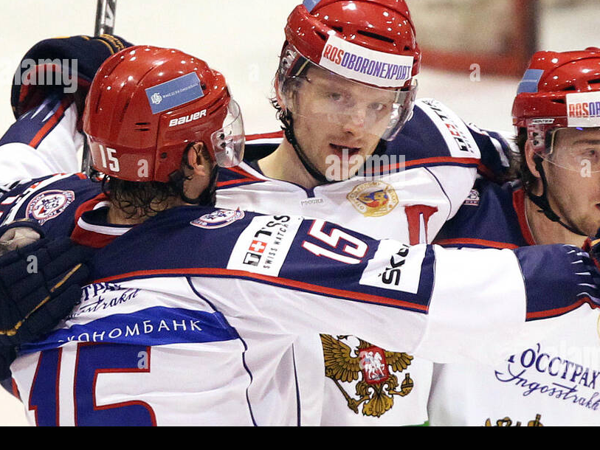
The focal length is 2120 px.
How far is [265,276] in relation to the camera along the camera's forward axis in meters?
4.20

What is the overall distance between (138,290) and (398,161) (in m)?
1.23

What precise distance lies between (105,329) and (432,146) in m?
1.36

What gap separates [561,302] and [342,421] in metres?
1.35

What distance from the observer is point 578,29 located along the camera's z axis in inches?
516

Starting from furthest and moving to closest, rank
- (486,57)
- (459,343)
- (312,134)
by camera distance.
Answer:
(486,57)
(312,134)
(459,343)

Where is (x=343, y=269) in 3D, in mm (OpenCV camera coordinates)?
(86, 88, 4188)

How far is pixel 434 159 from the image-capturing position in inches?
213

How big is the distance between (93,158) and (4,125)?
21.7 feet

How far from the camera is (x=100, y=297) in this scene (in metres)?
4.45

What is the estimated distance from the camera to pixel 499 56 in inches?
485

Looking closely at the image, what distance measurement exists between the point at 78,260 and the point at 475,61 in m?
8.09

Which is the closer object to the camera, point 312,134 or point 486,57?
point 312,134

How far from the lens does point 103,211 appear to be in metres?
4.66

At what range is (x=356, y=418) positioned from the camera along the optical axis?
541 cm

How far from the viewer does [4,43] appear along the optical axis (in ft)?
41.6

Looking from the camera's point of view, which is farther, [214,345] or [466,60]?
[466,60]

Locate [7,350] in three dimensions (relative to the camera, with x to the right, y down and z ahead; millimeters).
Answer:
(-642, 276, 4666)

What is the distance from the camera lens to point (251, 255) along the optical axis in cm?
425

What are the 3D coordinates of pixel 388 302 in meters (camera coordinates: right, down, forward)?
(0.17, 0.15, 4.16)

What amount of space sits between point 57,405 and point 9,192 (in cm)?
75

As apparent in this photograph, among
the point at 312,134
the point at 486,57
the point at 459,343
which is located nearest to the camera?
the point at 459,343

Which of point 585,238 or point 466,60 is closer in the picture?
point 585,238
